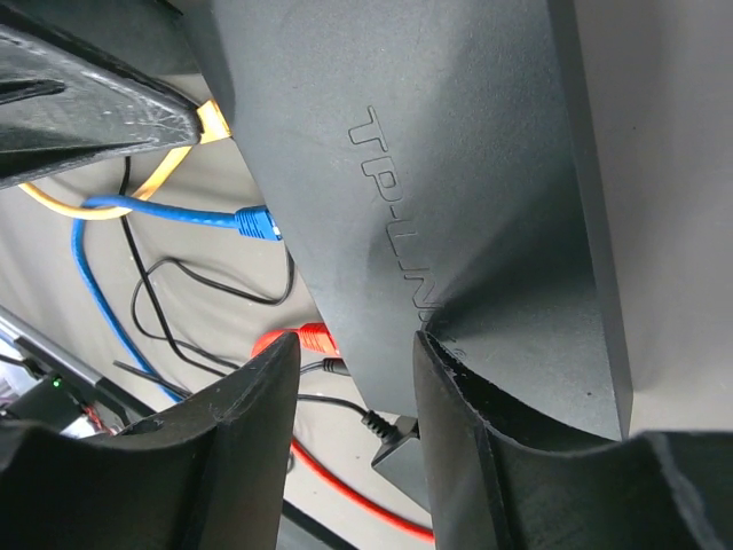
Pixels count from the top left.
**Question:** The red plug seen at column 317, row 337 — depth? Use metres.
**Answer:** 0.202 metres.

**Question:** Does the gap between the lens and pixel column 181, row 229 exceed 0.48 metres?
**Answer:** Nope.

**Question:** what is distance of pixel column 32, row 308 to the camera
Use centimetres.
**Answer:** 48.1 centimetres.

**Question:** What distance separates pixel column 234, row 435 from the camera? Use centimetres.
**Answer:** 7.1 centimetres.

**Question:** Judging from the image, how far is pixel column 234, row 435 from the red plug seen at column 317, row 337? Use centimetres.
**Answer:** 13.2 centimetres.

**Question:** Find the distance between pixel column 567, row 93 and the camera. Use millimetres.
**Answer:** 91 millimetres.

